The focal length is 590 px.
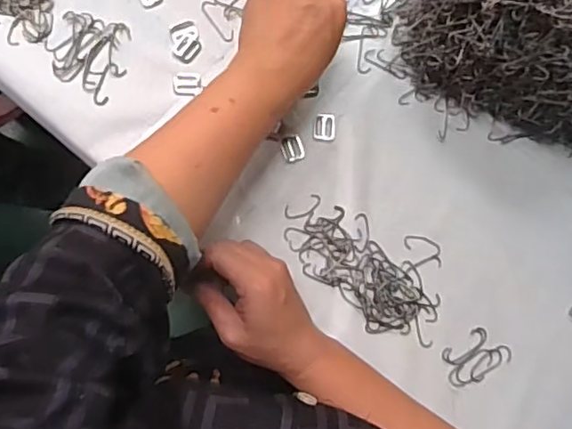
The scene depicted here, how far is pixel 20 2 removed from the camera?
0.483m

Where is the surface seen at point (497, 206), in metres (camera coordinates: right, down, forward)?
(0.185, -0.007, 0.528)

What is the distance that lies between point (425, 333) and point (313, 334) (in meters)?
0.112

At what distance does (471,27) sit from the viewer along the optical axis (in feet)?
1.583

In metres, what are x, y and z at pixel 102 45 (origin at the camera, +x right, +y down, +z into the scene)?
(-0.155, -0.143, 0.490)

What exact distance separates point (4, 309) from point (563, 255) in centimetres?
45.6

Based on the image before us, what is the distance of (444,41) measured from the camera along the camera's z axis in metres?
0.495

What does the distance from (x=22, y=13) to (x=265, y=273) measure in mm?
303

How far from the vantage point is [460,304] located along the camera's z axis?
0.508m

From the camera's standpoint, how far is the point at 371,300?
1.615 ft

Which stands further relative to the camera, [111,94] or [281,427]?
[111,94]

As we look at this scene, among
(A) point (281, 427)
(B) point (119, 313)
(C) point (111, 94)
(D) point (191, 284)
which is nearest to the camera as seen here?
(B) point (119, 313)

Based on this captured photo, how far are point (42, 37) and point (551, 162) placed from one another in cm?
45.6

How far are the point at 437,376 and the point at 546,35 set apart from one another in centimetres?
28.0

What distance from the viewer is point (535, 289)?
0.525 meters

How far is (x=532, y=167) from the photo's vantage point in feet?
1.761

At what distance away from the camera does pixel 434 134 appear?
0.524 m

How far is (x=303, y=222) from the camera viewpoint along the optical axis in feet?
1.622

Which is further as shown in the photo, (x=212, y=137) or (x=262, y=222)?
(x=262, y=222)

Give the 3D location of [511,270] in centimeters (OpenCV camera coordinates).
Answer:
(19.5, 4.8, 52.5)

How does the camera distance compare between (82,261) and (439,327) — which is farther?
(439,327)

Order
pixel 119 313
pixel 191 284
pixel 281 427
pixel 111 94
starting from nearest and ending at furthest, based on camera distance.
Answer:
pixel 119 313 < pixel 281 427 < pixel 191 284 < pixel 111 94

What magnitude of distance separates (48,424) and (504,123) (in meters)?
0.447
